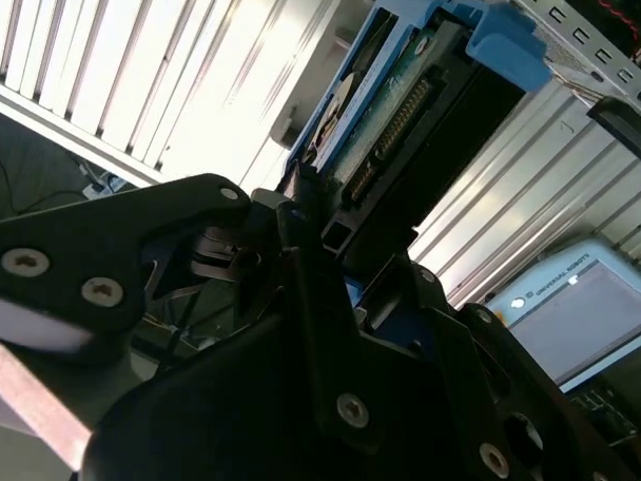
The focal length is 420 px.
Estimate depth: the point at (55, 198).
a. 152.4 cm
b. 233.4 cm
a. 152.4 cm

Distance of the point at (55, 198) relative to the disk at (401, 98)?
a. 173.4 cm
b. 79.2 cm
a. 173.4 cm

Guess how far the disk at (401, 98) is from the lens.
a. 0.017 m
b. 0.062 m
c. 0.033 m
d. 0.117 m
d. 0.117 m

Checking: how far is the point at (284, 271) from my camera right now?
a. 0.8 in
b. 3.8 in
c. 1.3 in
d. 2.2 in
b. 3.8 in

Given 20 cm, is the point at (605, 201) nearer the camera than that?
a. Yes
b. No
b. No

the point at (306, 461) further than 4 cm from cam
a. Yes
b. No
a. Yes

